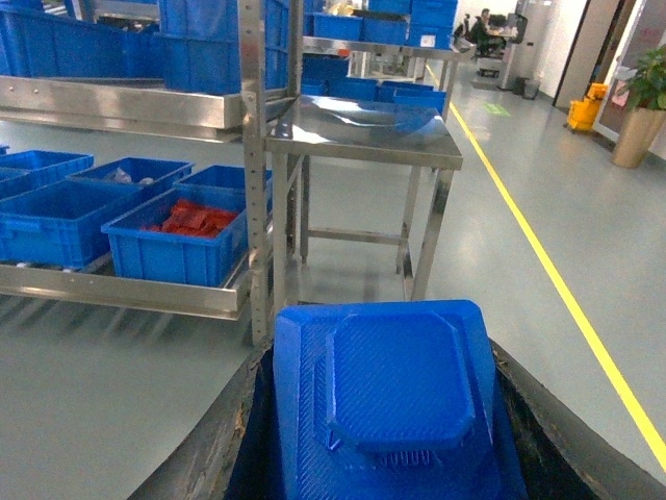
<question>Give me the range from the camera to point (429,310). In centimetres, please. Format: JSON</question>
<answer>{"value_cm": 8.4}</answer>
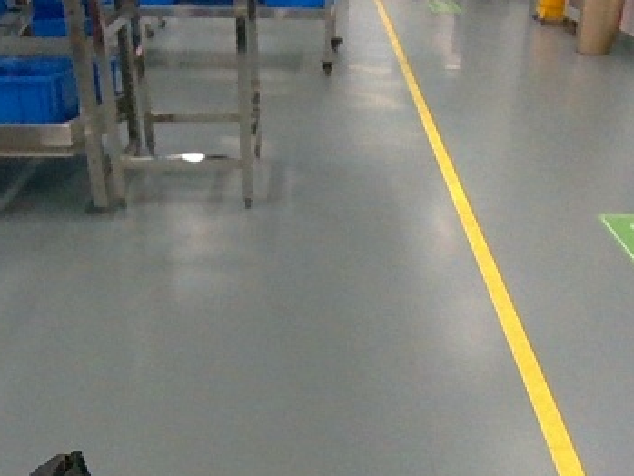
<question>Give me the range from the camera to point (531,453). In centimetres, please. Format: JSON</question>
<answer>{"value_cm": 155.1}</answer>
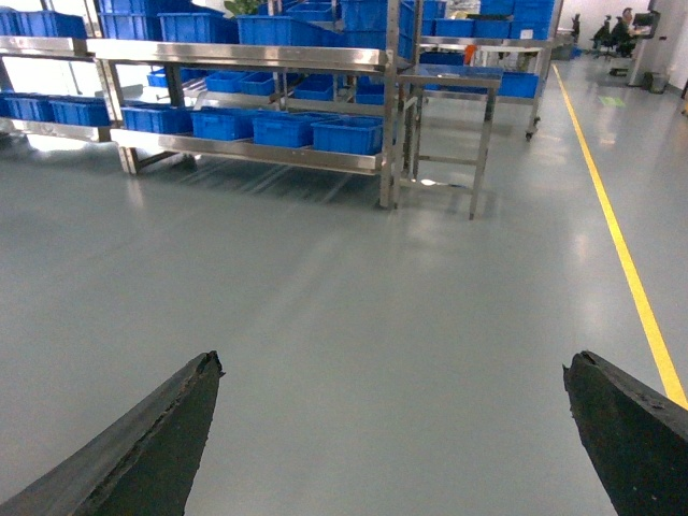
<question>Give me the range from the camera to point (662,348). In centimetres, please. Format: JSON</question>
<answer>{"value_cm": 160.4}</answer>
